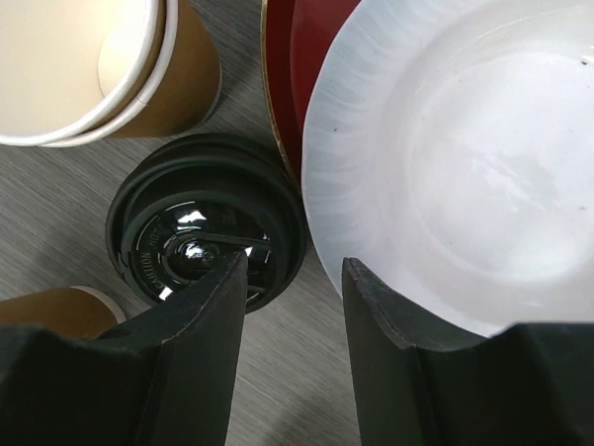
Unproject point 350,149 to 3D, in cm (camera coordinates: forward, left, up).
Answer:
(16.8, -2.3, 3.2)

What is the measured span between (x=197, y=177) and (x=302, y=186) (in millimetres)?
51

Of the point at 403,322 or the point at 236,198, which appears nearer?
the point at 403,322

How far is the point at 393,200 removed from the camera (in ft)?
0.589

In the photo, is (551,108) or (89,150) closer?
(551,108)

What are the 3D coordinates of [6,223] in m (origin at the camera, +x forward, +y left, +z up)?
(0.238, 0.180, 0.000)

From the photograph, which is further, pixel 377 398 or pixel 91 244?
pixel 91 244

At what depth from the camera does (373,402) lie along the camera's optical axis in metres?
0.082

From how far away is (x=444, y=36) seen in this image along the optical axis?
0.534 feet

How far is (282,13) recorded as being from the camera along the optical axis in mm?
189

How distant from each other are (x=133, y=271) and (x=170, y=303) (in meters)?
0.063

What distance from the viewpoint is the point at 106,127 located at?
122 millimetres

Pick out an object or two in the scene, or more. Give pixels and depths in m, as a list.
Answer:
- white plate (476, 181): 0.188 m
- red plate (309, 52): 0.198 m

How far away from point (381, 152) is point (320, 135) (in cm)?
3.0

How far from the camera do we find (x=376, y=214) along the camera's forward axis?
0.174 m

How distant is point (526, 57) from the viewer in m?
0.176

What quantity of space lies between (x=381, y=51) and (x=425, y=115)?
38 mm

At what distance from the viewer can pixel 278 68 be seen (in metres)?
0.189
